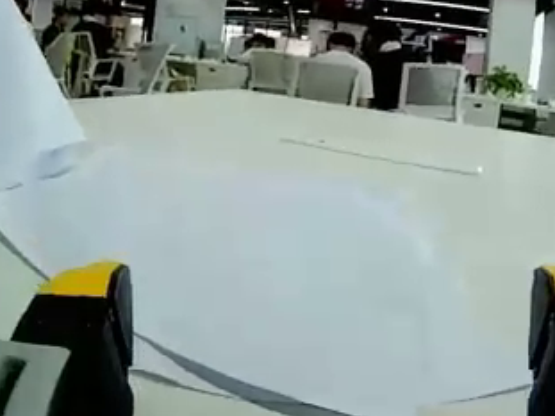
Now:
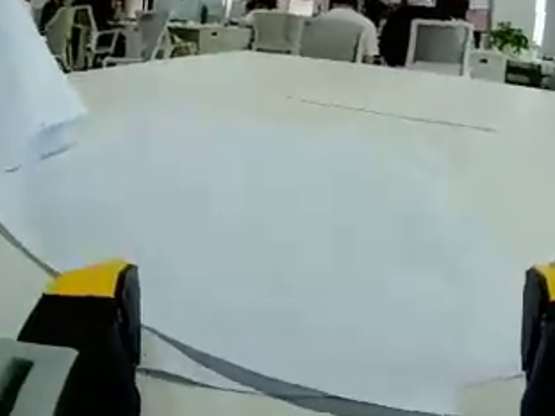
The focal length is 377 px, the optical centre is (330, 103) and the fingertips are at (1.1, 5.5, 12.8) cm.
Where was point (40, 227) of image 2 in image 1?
[39, 241]
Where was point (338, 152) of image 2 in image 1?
[329, 191]
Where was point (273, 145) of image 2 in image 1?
[268, 182]
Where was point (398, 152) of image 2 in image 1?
[387, 193]
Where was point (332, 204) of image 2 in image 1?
[321, 238]
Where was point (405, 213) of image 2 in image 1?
[390, 248]
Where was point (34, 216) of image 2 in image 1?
[34, 232]
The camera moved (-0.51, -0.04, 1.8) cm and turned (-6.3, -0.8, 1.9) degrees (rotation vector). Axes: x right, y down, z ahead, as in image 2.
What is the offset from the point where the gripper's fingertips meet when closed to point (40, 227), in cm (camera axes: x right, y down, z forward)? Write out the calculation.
In image 1: (39, 241)
Lens distortion: too large to triangulate
Depth: about 15.5 cm
Right of the camera: about -16.2 cm
Down from the camera: about 6.9 cm
Offset = (right, down, depth) - fingertips = (-16.2, 6.9, 15.5) - (1.1, 5.5, 12.8) = (-17.3, 1.4, 2.7) cm
Would closing now pinch that exact spot? no
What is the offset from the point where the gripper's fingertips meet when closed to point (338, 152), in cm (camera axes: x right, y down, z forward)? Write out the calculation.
In image 1: (329, 191)
Lens distortion: small
With the camera's turn undone = (329, 191) rotated by (6.3, 0.8, -1.9) degrees = (336, 148)
Parallax in y = 148 - 152 = -4 px, too small to triangulate
Depth: about 34.2 cm
Right of the camera = (x - centre x) * depth / focal length = (338 - 330) * 34.2 / 377 = 0.7 cm
Down from the camera = (y - centre y) * depth / focal length = (152 - 103) * 34.2 / 377 = 4.4 cm
Offset = (right, down, depth) - fingertips = (0.7, 4.4, 34.2) - (1.1, 5.5, 12.8) = (-0.4, -1.1, 21.4) cm
Would closing now pinch that exact spot? no
